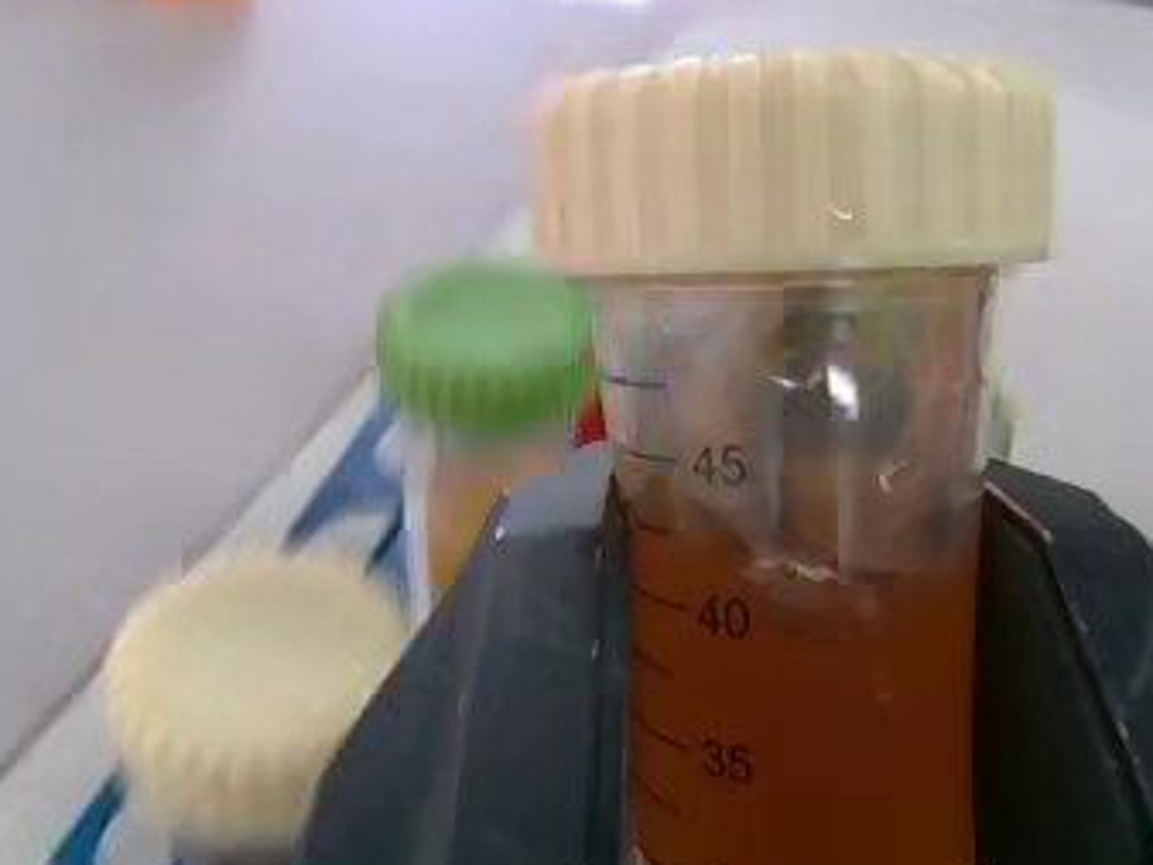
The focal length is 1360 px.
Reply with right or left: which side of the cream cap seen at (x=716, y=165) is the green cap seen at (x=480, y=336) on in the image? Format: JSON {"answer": "left"}
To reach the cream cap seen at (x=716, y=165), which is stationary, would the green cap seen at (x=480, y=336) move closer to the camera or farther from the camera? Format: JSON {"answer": "closer"}
